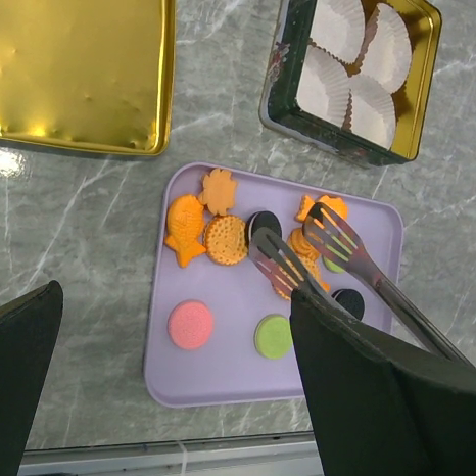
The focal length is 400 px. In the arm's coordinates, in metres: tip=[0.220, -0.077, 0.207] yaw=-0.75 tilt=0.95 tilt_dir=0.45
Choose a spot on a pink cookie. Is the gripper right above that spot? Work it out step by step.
Pink cookie: at (190, 319)
Where the gripper would land: (75, 264)
Gap right in the image ≈ 0.101 m
Gap up in the image ≈ -0.051 m
Image right, in the arm's axes = (cos(yaw), sin(yaw)) = (cos(-0.75), sin(-0.75)) = (0.732, -0.682)
Image up, in the arm's axes = (-sin(yaw), cos(yaw)) = (0.682, 0.732)
Move = gap right × image right + gap up × image up = 0.101 × (0.732, -0.682) + (-0.051) × (0.682, 0.732) = (0.039, -0.106) m
Goal = tip + move = (0.220, -0.077) + (0.039, -0.106) = (0.259, -0.183) m
Length of the move = √(0.039² + (-0.106)²) = 0.113 m
Lined up (within 0.02 m)? 0.113 ≥ 0.02, so no
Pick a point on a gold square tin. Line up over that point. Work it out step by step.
Gold square tin: at (63, 74)
Where the gripper would land: (75, 264)
Gap right in the image ≈ -0.012 m
Gap up in the image ≈ 0.150 m
Image right, in the arm's axes = (cos(yaw), sin(yaw)) = (cos(-0.75), sin(-0.75)) = (0.732, -0.682)
Image up, in the arm's axes = (-sin(yaw), cos(yaw)) = (0.682, 0.732)
Move = gap right × image right + gap up × image up = -0.012 × (0.732, -0.682) + 0.150 × (0.682, 0.732) = (0.094, 0.118) m
Goal = tip + move = (0.220, -0.077) + (0.094, 0.118) = (0.314, 0.041) m
Length of the move = √(0.094² + 0.118²) = 0.151 m
Lined up before the move (within 0.02 m)? 0.151 ≥ 0.02, so no
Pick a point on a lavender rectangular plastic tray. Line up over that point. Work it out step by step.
Lavender rectangular plastic tray: at (225, 372)
Where the gripper would land: (75, 264)
Gap right in the image ≈ 0.143 m
Gap up in the image ≈ -0.108 m
Image right, in the arm's axes = (cos(yaw), sin(yaw)) = (cos(-0.75), sin(-0.75)) = (0.732, -0.682)
Image up, in the arm's axes = (-sin(yaw), cos(yaw)) = (0.682, 0.732)
Move = gap right × image right + gap up × image up = 0.143 × (0.732, -0.682) + (-0.108) × (0.682, 0.732) = (0.031, -0.177) m
Goal = tip + move = (0.220, -0.077) + (0.031, -0.177) = (0.251, -0.254) m
Length of the move = √(0.031² + (-0.177)²) = 0.180 m
Lined up before the move (within 0.02 m)? 0.180 ≥ 0.02, so no
